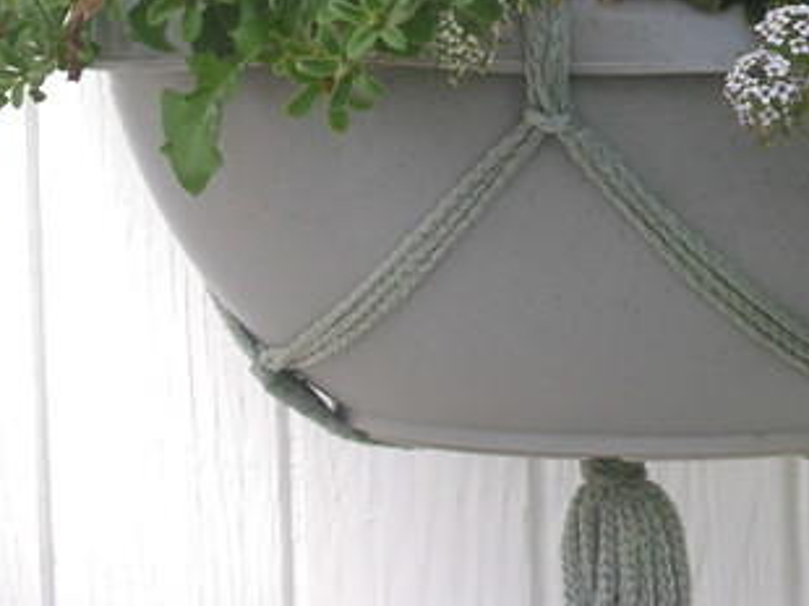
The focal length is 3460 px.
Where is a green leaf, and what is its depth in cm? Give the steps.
Position in the image: (197, 121)
Opposite edges: (186, 189), (212, 58)
Span in pixels = sqrt((212 - 186)^2 + (189 - 58)^2) = 134 px
Actual span: about 4.1 cm
Distance from the camera = focal length * actual span / span in pixels = 3460 * 4.1 / 134 = 105.9 cm
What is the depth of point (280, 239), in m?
1.118
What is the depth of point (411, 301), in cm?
110.0
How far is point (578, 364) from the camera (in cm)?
109.8
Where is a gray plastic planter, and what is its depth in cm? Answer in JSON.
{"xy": [575, 259], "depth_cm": 108.1}
